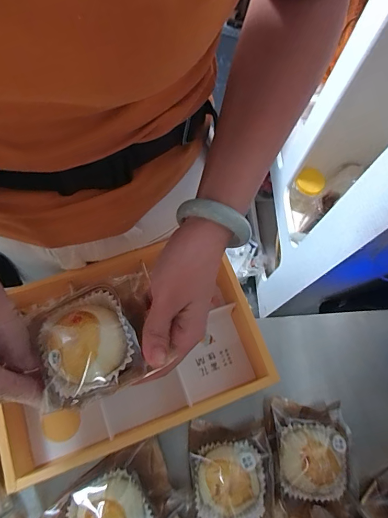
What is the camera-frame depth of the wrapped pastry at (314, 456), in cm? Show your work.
Opposite edges: (309, 406), (309, 502)
Physical size across the view: about 9.4 cm
Apparent size = 502 - 406 = 96 px
Focal length: about 360 px
Distance = focal length * physical size / apparent size = 360 * 9.4 / 96 = 35.2 cm
